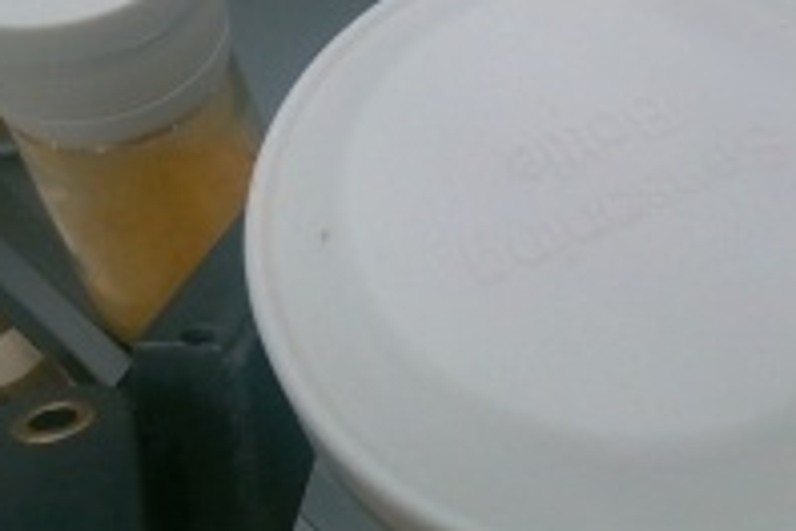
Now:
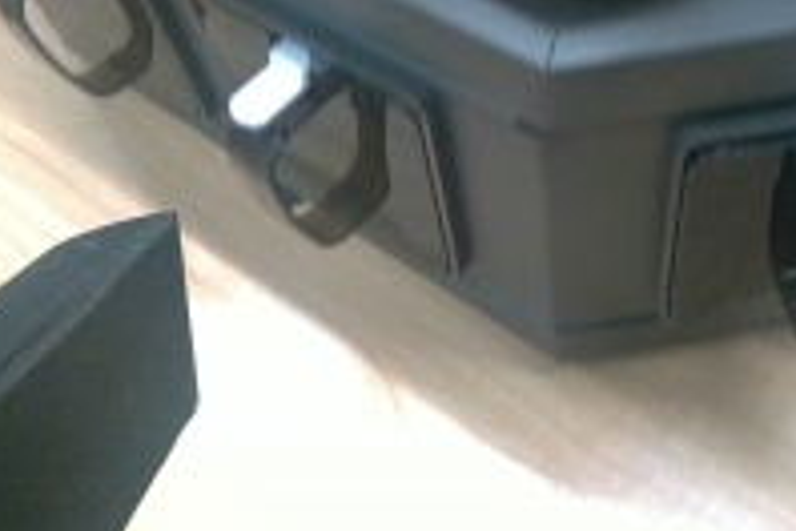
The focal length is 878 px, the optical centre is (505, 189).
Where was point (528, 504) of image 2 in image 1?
out of view
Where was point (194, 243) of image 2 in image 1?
hidden
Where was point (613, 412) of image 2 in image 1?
out of view
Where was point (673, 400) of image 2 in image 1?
out of view
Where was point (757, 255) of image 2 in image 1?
out of view
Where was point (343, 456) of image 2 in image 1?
out of view
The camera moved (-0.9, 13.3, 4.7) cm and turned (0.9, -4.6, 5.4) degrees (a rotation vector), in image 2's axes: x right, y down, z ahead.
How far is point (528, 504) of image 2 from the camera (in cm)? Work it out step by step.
Same point in image 1: out of view, so can't triangulate
Depth ≈ 24.4 cm
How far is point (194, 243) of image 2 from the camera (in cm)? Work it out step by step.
Same point in image 1: hidden, so can't triangulate
Depth ≈ 30.6 cm
